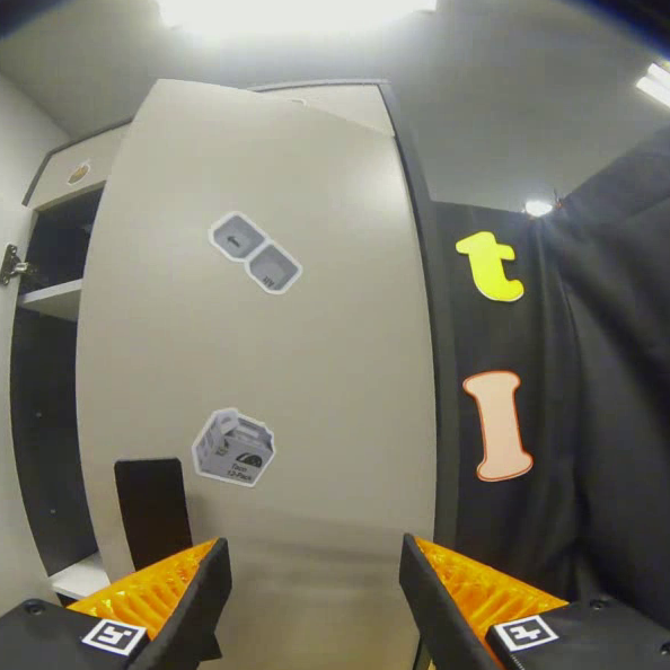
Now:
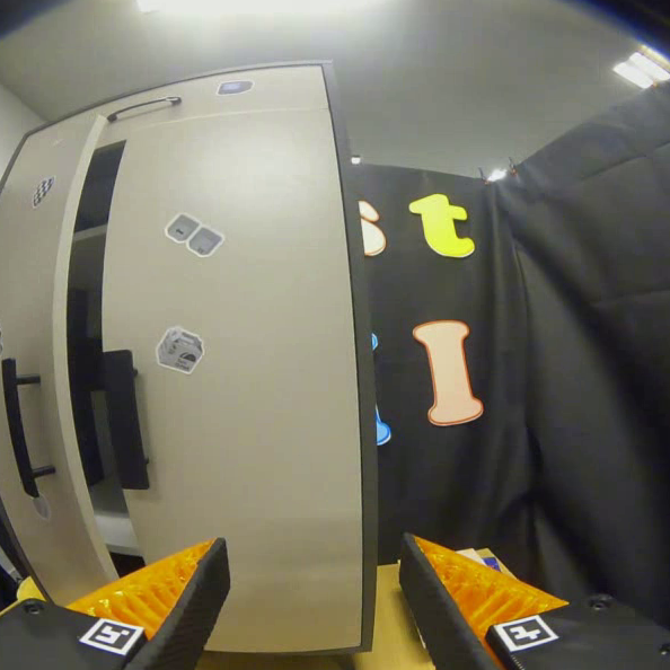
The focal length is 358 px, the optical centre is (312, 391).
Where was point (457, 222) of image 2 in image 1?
[505, 263]
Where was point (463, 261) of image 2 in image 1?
[512, 305]
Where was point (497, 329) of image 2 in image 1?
[548, 378]
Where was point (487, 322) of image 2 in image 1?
[538, 370]
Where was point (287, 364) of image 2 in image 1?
[367, 456]
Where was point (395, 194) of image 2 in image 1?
[441, 232]
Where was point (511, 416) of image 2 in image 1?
[559, 469]
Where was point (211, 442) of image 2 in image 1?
[271, 543]
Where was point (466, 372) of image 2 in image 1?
[516, 425]
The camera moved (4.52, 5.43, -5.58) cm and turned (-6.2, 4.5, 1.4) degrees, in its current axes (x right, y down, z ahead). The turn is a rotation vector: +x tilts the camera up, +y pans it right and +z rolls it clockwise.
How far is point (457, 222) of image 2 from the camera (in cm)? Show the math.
Match in image 1: (505, 263)
Lens distortion: too large to triangulate
Estimated depth ≈ 101.5 cm
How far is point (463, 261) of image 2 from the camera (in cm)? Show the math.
Match in image 1: (512, 305)
Lens distortion: too large to triangulate
Estimated depth ≈ 100.2 cm
